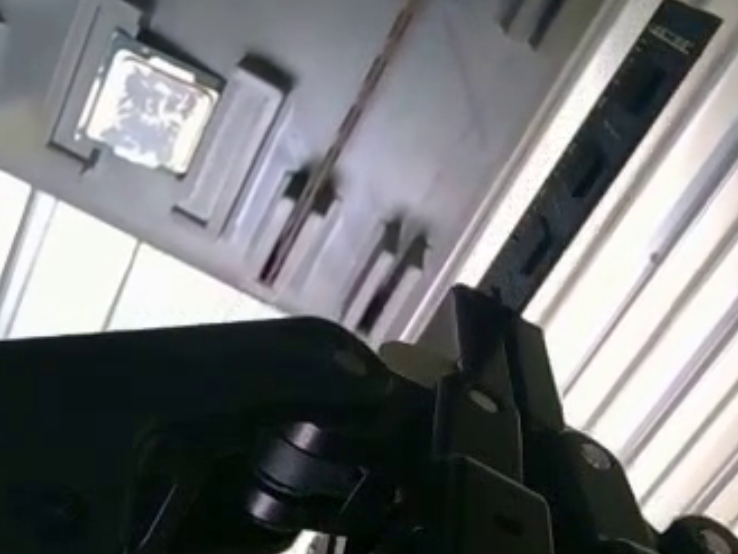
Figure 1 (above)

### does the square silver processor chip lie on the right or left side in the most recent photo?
Left.

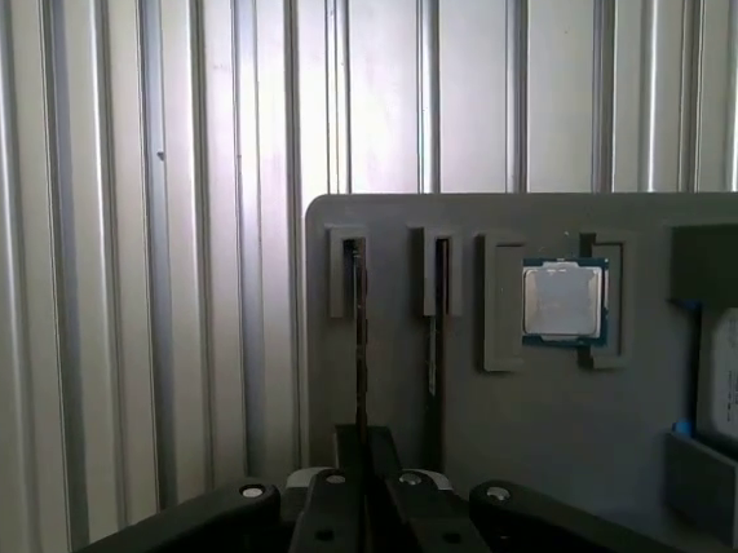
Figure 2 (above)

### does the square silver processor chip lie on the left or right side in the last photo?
Right.

